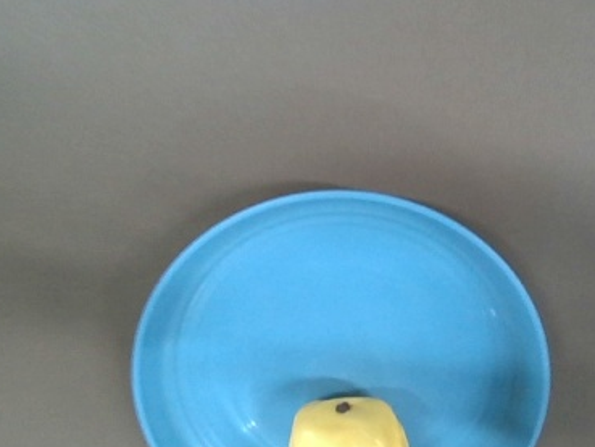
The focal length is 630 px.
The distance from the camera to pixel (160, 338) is 30.5 centimetres.
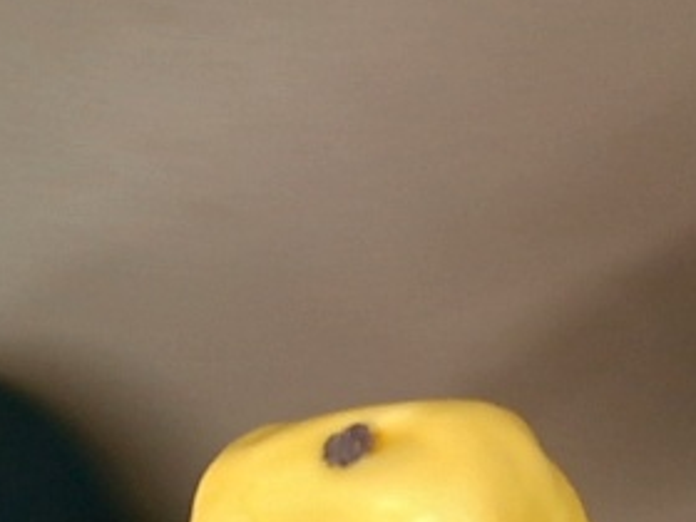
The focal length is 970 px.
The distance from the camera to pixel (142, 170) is 35.6 centimetres.
